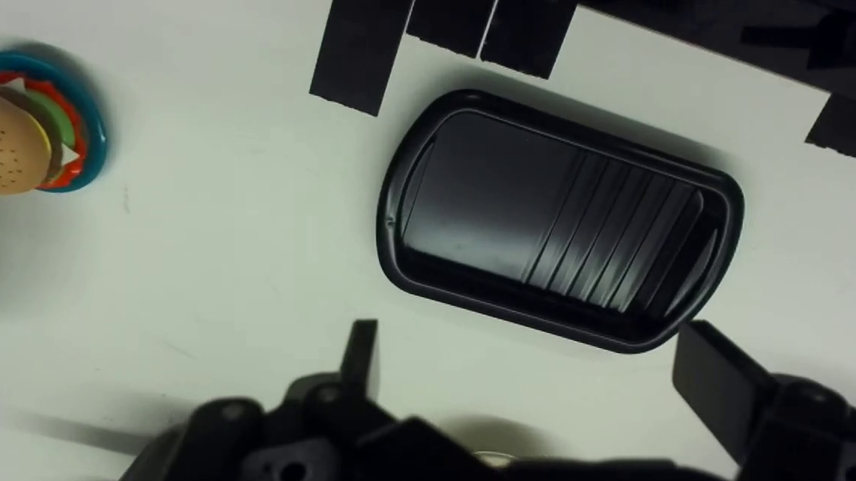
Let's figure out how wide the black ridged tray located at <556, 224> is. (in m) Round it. Roughly 0.16 metres.
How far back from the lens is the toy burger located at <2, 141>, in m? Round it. Around 0.35 metres.
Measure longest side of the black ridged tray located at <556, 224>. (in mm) About 260 millimetres, I think.
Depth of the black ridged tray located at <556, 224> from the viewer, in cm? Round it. The black ridged tray located at <556, 224> sits about 42 centimetres away.
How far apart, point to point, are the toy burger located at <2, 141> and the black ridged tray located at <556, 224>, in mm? They're about 377 millimetres apart.
